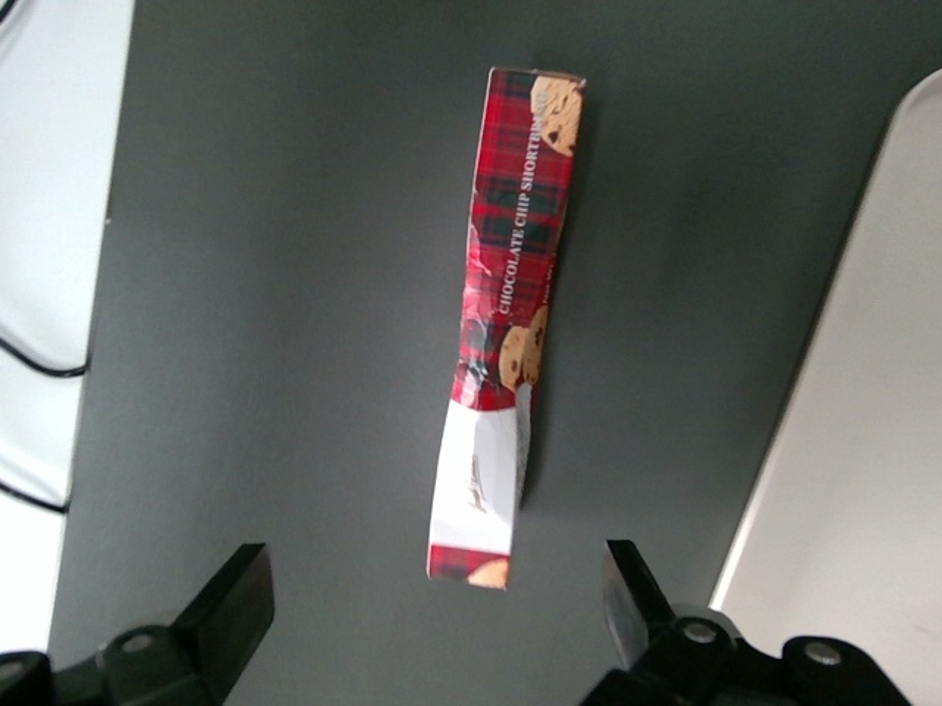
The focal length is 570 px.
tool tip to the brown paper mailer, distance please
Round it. No brown paper mailer visible
